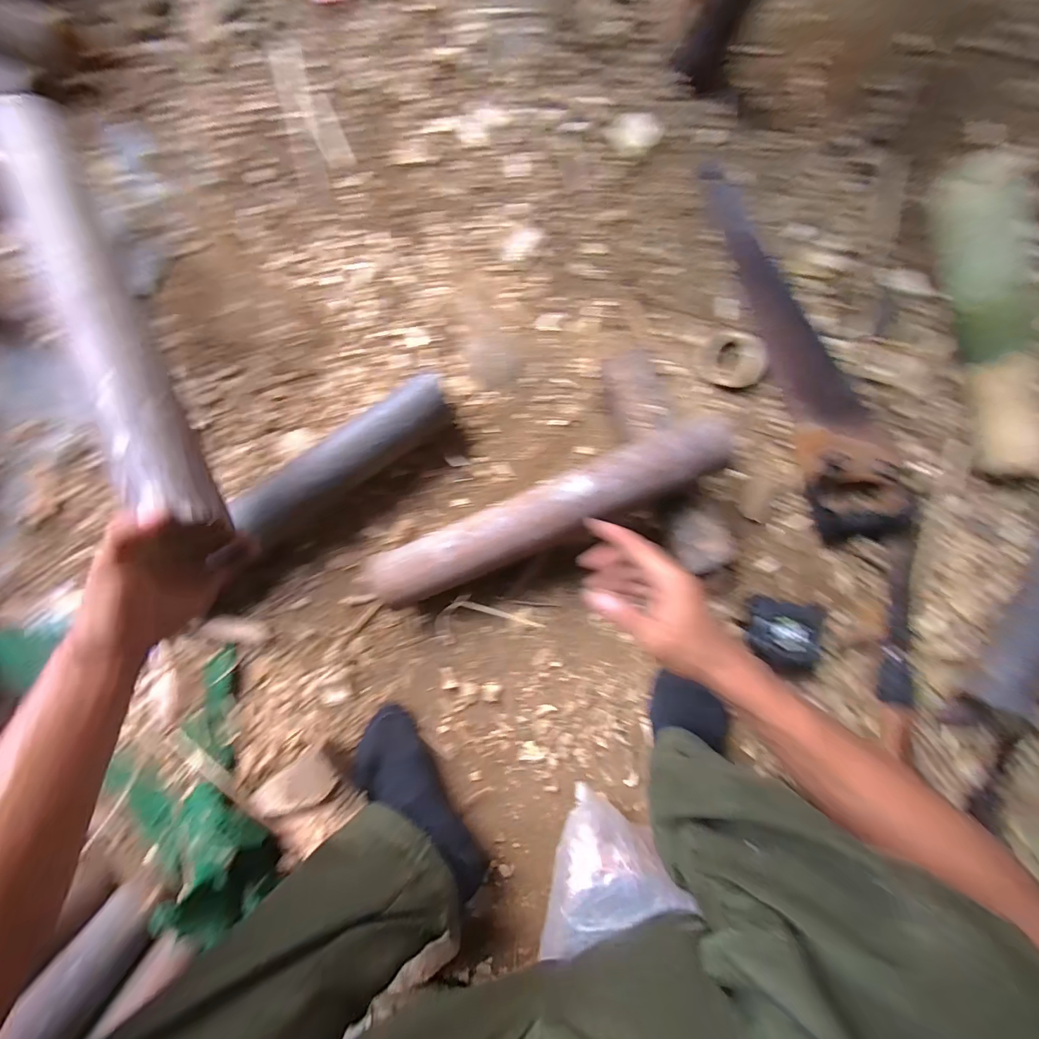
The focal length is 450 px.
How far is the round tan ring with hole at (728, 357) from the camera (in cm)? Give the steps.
Edges: (698, 361), (767, 361)
Real size ≈ 8.7 cm
Size in pixels = 767 - 698 = 69 px
Distance = focal length * real size / size in pixels = 450 * 8.7 / 69 = 56.7 cm
